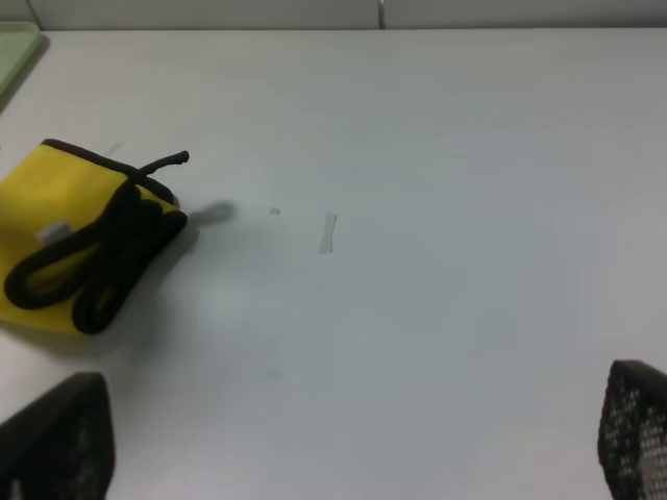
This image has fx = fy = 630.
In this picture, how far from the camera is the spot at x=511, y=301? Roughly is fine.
39 cm
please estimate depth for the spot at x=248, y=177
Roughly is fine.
49 cm
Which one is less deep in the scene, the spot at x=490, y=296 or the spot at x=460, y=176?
the spot at x=490, y=296
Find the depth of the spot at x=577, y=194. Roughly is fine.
44 cm
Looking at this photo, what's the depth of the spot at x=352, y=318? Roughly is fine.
39 cm
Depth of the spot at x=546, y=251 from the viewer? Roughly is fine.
41 cm
